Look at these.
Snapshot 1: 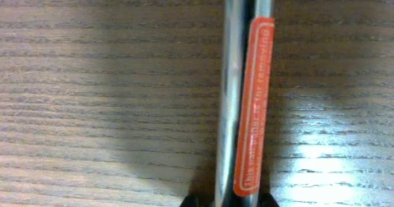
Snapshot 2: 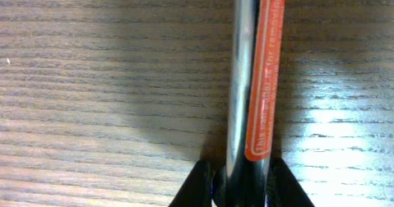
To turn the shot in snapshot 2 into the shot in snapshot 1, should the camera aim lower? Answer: no
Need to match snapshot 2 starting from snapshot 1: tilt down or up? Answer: down
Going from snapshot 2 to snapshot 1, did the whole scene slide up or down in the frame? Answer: down
